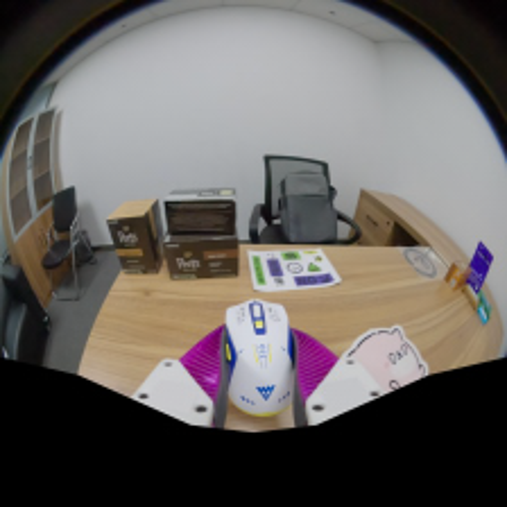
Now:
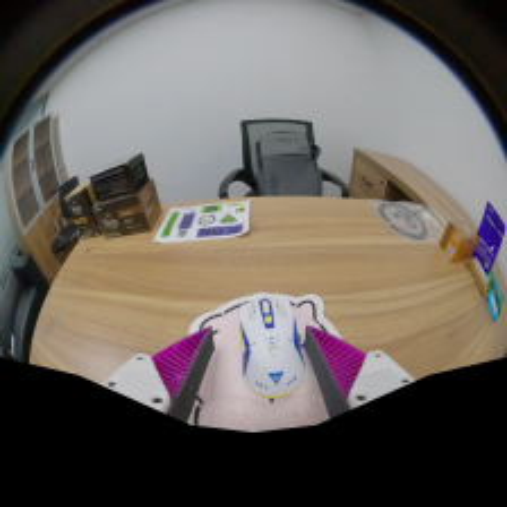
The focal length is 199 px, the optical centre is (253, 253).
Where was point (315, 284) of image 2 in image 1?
[394, 318]
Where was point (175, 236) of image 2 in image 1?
[273, 284]
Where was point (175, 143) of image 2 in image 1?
[185, 167]
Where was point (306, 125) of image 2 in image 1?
[323, 165]
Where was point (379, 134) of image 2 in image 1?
[378, 173]
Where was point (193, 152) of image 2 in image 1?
[203, 179]
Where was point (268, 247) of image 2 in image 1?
[357, 294]
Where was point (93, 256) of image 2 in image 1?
[164, 303]
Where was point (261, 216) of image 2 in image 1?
[337, 265]
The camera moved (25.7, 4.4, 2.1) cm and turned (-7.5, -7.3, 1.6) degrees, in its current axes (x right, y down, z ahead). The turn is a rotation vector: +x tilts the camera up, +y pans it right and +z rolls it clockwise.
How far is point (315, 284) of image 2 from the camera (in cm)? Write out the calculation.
Same point in image 1: (394, 318)
Lens distortion: too large to triangulate
Depth ≈ 28.3 cm
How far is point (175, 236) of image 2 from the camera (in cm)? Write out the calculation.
Same point in image 1: (273, 284)
Lens distortion: too large to triangulate
Depth ≈ 38.6 cm
